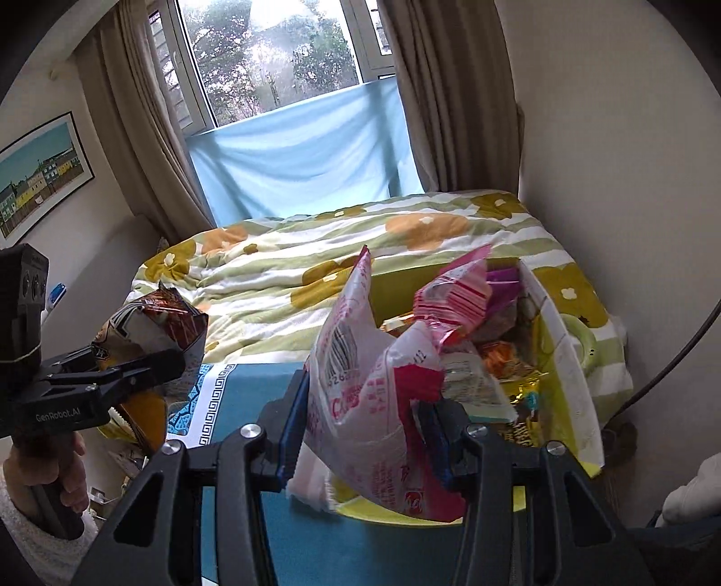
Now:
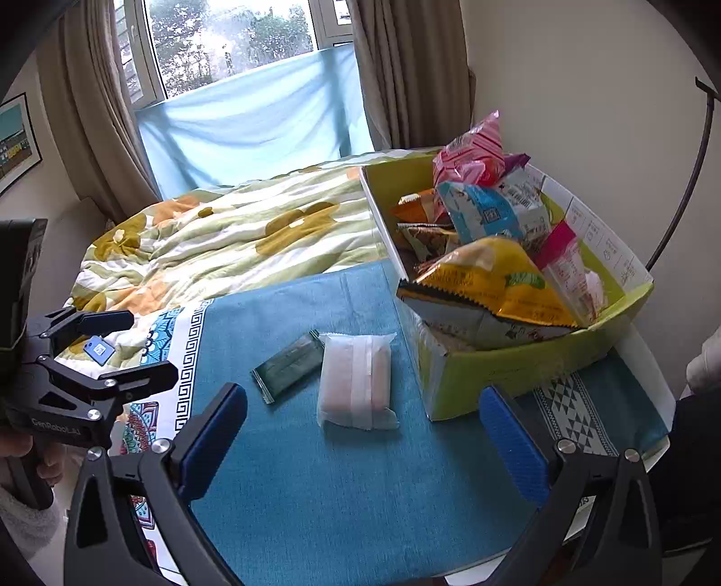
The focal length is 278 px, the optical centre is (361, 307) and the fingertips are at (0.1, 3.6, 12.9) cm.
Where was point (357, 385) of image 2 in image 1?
[314, 480]
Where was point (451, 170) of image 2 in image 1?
[422, 320]
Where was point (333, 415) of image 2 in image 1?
[296, 494]
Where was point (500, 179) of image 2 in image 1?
[476, 331]
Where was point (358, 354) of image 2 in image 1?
[319, 463]
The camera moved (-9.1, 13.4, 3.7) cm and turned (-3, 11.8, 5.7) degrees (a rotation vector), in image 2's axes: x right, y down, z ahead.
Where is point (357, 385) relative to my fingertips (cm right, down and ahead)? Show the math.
In image 1: (314, 480)
Lens distortion: too large to triangulate
Depth ≈ 24.4 cm
Right of the camera ≈ -0.3 cm
Down from the camera ≈ 7.1 cm
From the fingertips = (right, down, depth) − fingertips = (-0.3, 7.1, 24.4) − (0.1, 3.6, 12.9) = (-0.4, 3.5, 11.5) cm
If I closed now, would that point be between the fingertips? no
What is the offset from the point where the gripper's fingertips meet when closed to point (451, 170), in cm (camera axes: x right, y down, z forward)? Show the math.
In image 1: (422, 320)
Lens distortion: too large to triangulate
Depth ≈ 25.1 cm
Right of the camera ≈ 9.4 cm
Down from the camera ≈ -14.1 cm
From the fingertips = (right, down, depth) − fingertips = (9.4, -14.1, 25.1) − (0.1, 3.6, 12.9) = (9.3, -17.7, 12.2) cm
If I closed now, would that point be between the fingertips? no
